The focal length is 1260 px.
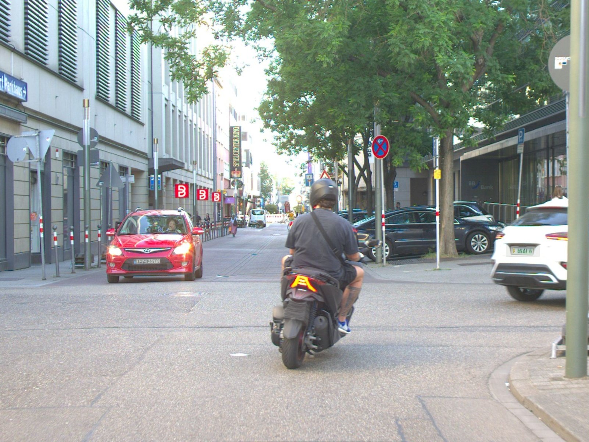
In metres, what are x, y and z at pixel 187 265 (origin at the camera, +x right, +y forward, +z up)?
(-2.11, 24.94, -0.87)

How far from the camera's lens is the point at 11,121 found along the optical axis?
3095 cm

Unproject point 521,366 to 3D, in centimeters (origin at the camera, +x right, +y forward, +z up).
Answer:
(215, 1194, -137)

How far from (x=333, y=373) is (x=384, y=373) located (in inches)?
18.8

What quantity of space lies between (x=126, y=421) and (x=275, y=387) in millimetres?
1878

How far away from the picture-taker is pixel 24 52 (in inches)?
1280

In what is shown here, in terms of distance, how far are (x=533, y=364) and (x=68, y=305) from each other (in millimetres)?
8854

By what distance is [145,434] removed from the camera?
26.8 feet

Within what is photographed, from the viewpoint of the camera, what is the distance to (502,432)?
8.50 m

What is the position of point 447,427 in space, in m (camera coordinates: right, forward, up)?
(1.05, 8.62, -1.40)

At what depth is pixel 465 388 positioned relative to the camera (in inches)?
413

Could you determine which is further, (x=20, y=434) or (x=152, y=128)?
(x=152, y=128)

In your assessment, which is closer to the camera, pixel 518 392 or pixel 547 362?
pixel 518 392

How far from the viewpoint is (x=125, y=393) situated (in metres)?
9.84

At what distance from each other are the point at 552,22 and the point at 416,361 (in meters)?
18.4

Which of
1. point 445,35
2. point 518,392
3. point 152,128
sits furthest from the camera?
point 152,128

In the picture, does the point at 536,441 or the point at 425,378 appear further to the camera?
the point at 425,378

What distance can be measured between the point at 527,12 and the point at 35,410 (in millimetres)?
23644

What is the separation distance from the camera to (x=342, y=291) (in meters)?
11.0

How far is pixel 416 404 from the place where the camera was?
9470mm

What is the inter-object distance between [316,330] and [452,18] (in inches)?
607

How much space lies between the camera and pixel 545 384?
33.7 feet

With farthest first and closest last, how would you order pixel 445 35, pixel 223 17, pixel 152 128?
pixel 152 128 → pixel 223 17 → pixel 445 35
